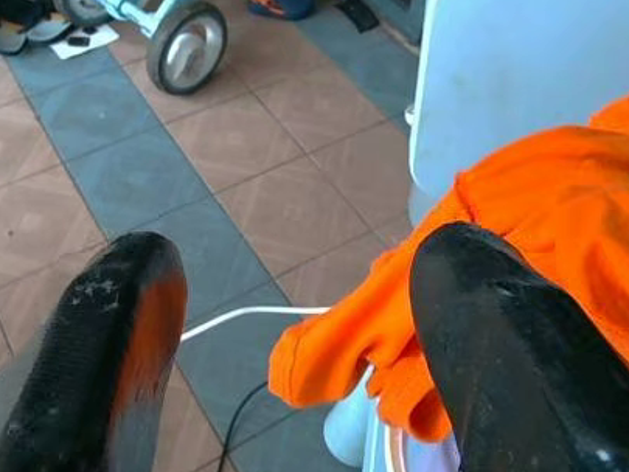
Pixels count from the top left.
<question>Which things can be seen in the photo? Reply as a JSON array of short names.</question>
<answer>["orange garment", "black gripper fingers", "wheel with a dark tire", "white cable", "black cable", "pale blue-white panel", "tiled floor"]</answer>
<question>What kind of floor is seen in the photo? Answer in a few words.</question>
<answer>A brown and grey tiled floor</answer>
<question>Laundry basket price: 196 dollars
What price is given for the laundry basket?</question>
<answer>The laundry basket is priced at 196 dollars.</answer>
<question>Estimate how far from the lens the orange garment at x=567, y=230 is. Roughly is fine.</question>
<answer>219 mm.</answer>
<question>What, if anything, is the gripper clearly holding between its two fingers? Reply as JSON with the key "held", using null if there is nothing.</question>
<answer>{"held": null}</answer>
